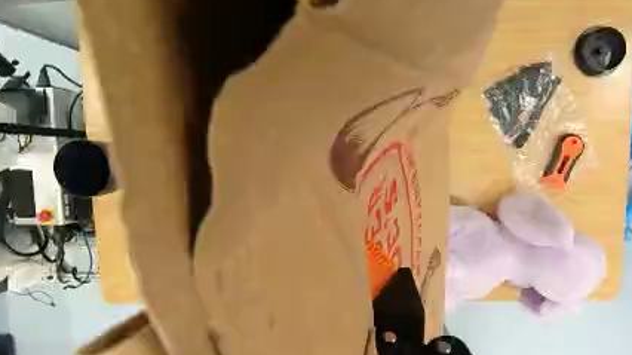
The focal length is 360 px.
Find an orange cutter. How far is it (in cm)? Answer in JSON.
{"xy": [568, 147], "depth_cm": 66.2}
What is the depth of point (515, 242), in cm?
57.4
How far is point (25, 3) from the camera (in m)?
0.74
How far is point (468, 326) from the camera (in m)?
1.44
